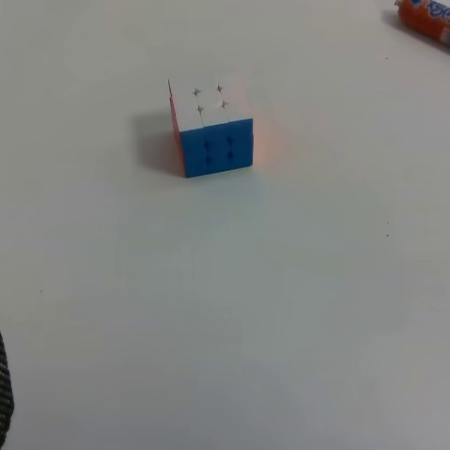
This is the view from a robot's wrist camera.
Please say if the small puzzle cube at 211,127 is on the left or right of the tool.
Left.
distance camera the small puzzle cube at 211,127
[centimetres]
41.1 cm.
